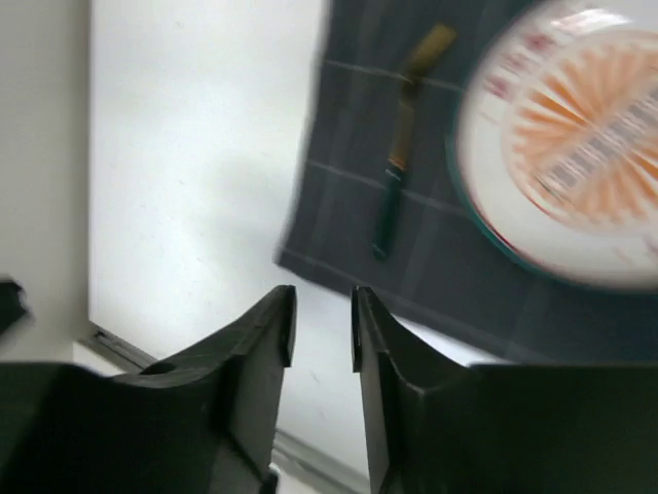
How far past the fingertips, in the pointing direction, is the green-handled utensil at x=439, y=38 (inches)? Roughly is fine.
9 in
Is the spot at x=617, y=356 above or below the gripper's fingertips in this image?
Below
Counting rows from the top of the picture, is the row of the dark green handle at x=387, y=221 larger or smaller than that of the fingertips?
Smaller
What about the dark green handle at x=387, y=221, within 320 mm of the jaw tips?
Yes
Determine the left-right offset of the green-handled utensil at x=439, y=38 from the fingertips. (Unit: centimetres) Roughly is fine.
8 cm to the right
